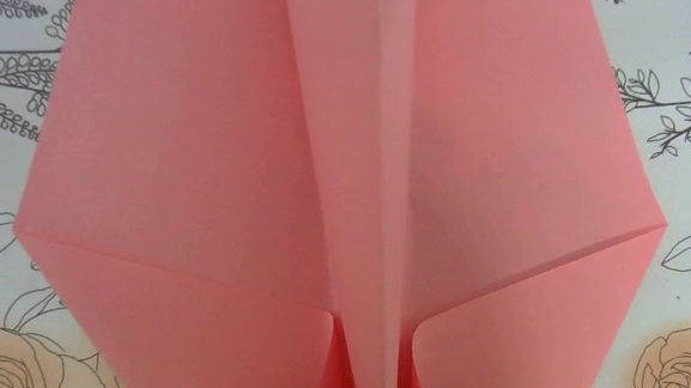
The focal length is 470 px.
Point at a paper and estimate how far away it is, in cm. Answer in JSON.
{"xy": [350, 165], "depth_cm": 9.2}
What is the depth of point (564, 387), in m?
0.095
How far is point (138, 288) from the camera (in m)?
0.093
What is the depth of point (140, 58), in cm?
9.1
